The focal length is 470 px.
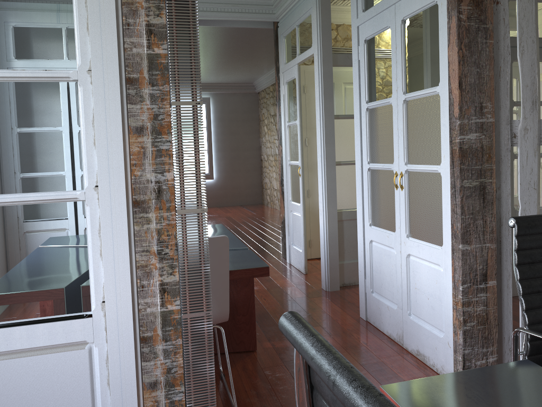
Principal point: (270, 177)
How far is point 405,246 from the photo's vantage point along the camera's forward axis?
294cm

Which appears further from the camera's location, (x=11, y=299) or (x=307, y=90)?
(x=307, y=90)

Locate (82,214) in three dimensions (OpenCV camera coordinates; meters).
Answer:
(-0.69, 0.14, 1.71)

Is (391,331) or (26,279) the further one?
(391,331)

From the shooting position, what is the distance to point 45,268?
1685 mm

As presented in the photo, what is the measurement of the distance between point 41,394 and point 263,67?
329 inches

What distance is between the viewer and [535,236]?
1712mm

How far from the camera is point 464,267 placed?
199 centimetres

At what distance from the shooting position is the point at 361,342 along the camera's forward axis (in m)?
3.14

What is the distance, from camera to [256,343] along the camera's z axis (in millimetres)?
3062

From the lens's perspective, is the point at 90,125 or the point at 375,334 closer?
the point at 90,125

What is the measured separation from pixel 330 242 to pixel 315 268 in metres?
0.97

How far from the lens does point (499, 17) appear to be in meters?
2.03

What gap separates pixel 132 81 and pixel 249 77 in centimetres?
915

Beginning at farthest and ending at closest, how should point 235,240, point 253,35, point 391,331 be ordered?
1. point 253,35
2. point 235,240
3. point 391,331

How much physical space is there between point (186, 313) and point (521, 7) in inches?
75.6

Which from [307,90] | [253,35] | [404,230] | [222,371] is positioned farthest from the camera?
[253,35]

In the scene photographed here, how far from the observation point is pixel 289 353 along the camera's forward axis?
3.01m

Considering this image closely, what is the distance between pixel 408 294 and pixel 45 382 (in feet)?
6.87

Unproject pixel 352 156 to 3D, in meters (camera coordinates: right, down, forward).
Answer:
(0.77, -0.19, 4.42)

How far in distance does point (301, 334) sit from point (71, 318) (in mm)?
1294

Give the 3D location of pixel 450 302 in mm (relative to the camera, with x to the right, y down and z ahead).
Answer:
(965, 674, 2517)

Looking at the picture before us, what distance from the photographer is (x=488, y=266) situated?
202 cm
